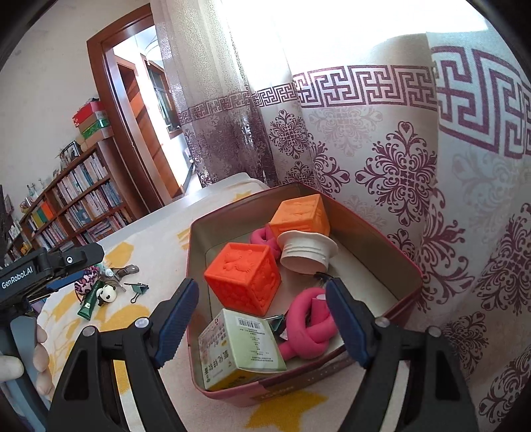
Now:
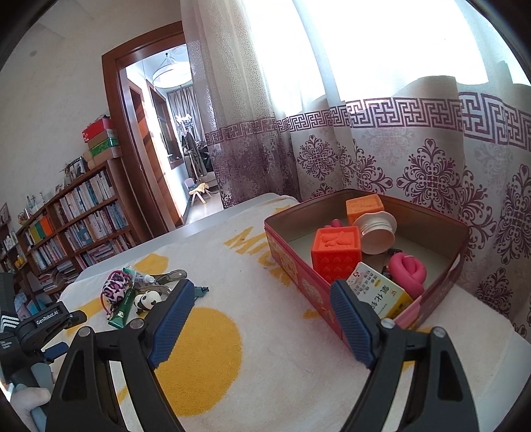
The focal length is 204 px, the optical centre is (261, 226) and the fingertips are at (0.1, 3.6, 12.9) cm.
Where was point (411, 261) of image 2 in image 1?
[322, 306]
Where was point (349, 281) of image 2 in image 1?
[208, 327]
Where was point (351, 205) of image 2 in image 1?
[284, 209]
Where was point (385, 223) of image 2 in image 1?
[307, 248]
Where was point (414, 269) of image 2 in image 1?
[321, 317]
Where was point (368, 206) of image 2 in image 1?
[299, 214]
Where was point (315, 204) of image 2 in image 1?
[252, 202]
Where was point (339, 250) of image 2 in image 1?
[228, 280]
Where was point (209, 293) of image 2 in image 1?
[148, 291]
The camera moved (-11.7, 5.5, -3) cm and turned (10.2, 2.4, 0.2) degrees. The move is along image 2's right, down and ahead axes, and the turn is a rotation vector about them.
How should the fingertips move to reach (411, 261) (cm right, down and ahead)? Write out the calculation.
In image 1: (322, 306)
Lens distortion: too large to triangulate
Estimated depth ≈ 17.4 cm
Right of the camera ≈ 16.3 cm
Down from the camera ≈ 3.7 cm
From the fingertips = (right, down, depth) - fingertips = (16.3, 3.7, 17.4) - (0.1, 3.6, 12.9) = (16.2, 0.1, 4.5) cm
Between the fingers? no
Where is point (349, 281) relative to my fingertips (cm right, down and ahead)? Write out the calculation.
In image 1: (208, 327)
Lens distortion: too large to triangulate
Estimated depth ≈ 15.3 cm
Right of the camera ≈ 7.3 cm
Down from the camera ≈ 4.5 cm
From the fingertips = (right, down, depth) - fingertips = (7.3, 4.5, 15.3) - (0.1, 3.6, 12.9) = (7.2, 0.9, 2.4) cm
Between the fingers? no
